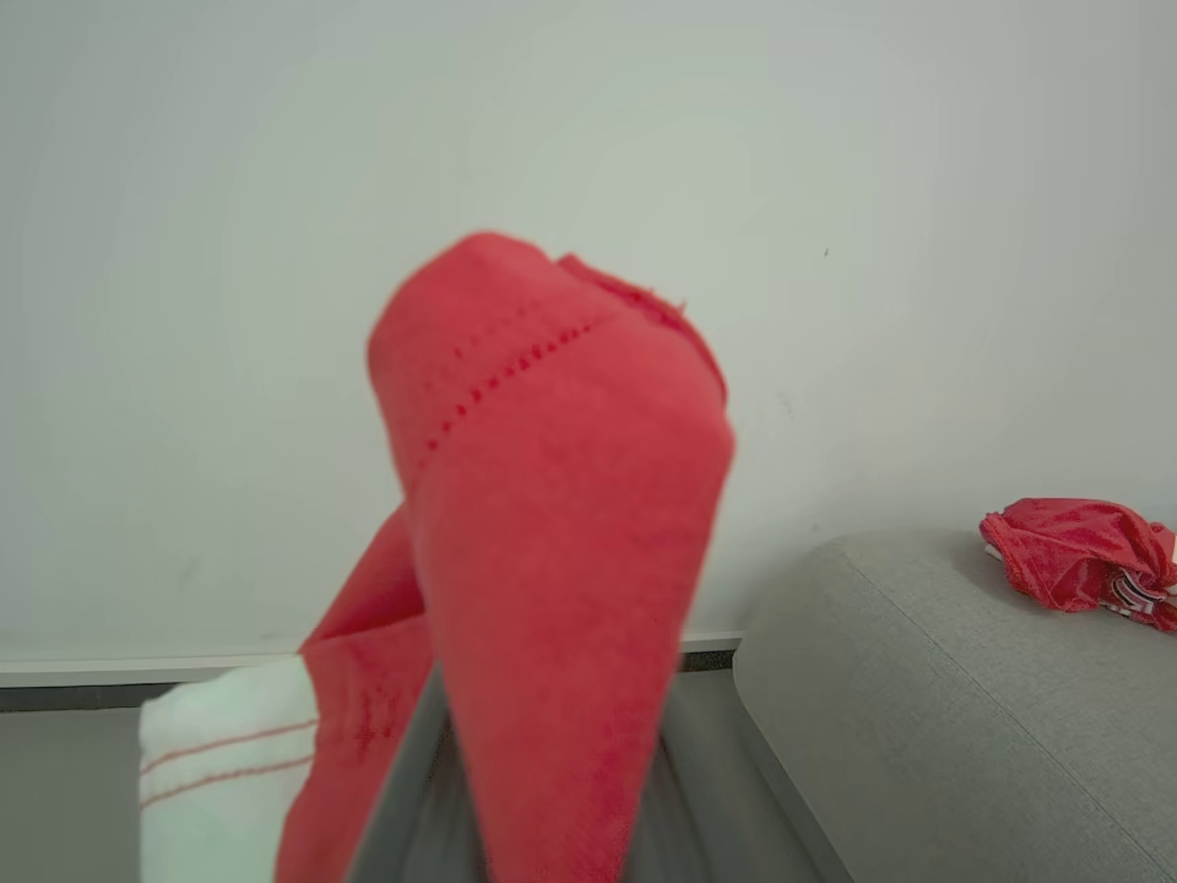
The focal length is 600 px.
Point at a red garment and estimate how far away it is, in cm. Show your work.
Location: (1085, 553)
Opposite edges: (1078, 610), (1099, 500)
Apparent size = √((1099 - 1078)² + (610 - 500)²) = 112 px
Physical size ≈ 10.2 cm
Distance from the camera = focal length × physical size / apparent size = 600 × 10.2 / 112 = 54.6 cm
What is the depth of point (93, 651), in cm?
63.1
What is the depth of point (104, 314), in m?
0.486
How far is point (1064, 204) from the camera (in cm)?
66.5
